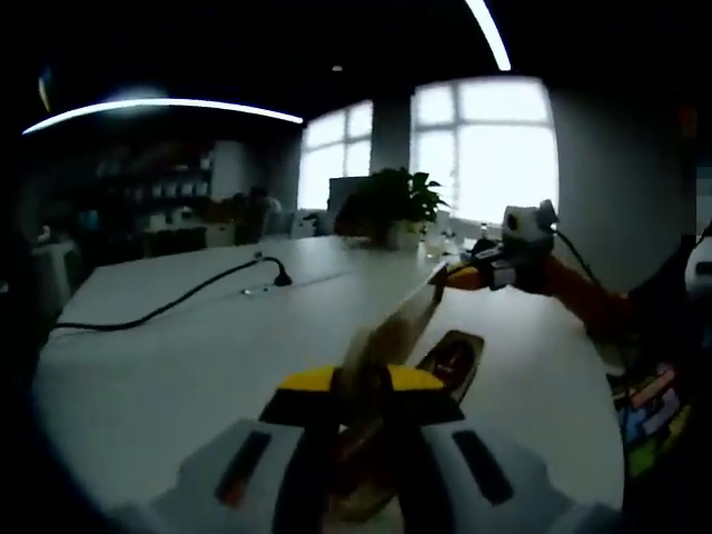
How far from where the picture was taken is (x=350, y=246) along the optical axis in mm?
1059

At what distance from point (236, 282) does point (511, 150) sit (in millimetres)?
2602

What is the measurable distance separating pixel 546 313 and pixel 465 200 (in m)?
2.221

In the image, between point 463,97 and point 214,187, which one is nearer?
point 463,97

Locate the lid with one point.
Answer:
(385, 339)

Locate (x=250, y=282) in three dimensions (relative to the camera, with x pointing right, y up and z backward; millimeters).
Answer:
(-249, -40, -478)

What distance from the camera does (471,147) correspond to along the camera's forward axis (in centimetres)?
213.2

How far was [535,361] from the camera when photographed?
0.222 m

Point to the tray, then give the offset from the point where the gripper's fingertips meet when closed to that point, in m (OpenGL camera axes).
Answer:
[458, 358], offset (0.102, -0.047, -0.086)

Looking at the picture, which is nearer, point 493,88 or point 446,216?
point 446,216

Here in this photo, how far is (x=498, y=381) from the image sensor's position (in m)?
0.198

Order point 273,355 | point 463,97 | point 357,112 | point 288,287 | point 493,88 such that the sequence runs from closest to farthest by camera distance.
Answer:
point 273,355 → point 288,287 → point 493,88 → point 463,97 → point 357,112

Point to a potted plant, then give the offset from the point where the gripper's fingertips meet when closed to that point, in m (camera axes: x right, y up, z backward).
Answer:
(391, 207), offset (0.126, 0.295, -0.854)

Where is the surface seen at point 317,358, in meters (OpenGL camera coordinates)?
(-0.050, -0.105, -0.241)

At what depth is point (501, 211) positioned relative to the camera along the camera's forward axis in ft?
6.809

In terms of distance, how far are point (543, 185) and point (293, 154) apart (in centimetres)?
417.1

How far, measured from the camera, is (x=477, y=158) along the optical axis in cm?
211.4

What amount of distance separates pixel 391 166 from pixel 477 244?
2.272 meters

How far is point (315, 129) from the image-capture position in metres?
3.637

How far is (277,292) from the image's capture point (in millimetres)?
435
